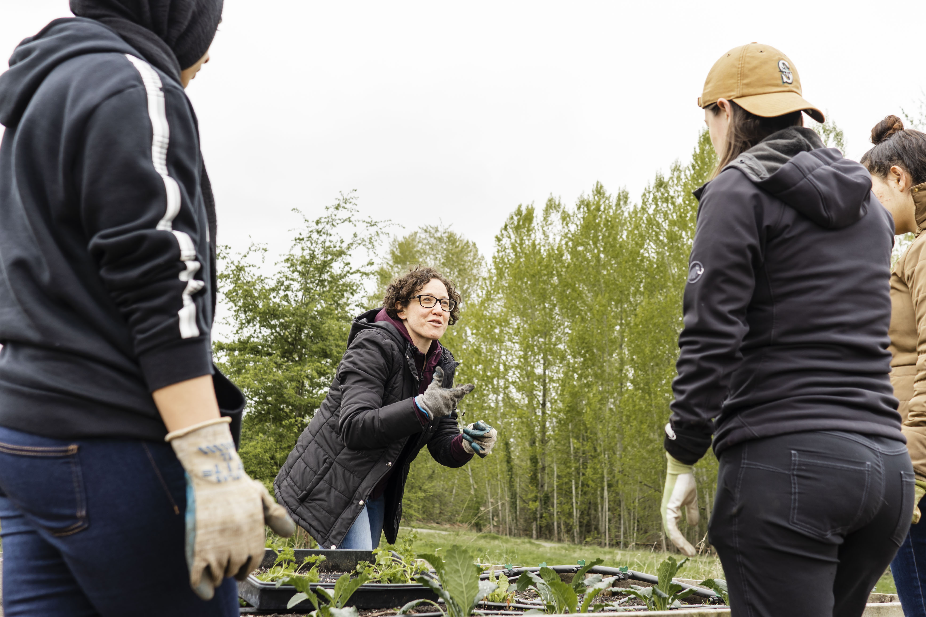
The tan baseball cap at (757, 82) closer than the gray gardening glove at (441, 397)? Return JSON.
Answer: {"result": true}
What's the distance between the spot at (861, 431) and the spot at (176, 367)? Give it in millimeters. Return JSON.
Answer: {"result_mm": 1158}
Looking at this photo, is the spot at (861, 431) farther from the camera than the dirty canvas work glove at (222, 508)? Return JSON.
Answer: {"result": true}
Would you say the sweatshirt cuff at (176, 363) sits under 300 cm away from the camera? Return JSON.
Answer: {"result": true}
